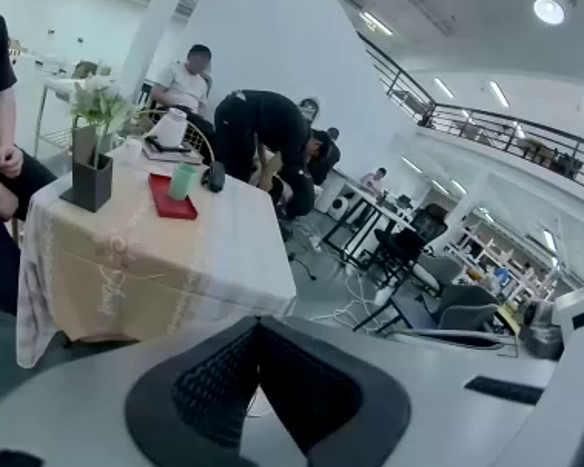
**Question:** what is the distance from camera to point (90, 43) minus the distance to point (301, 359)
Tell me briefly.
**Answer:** Approximately 2610 mm.

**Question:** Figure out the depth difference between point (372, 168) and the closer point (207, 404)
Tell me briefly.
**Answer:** About 4233 mm.

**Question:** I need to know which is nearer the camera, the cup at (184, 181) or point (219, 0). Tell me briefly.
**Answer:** Should be the cup at (184, 181).

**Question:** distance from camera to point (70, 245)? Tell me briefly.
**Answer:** Around 333 mm.

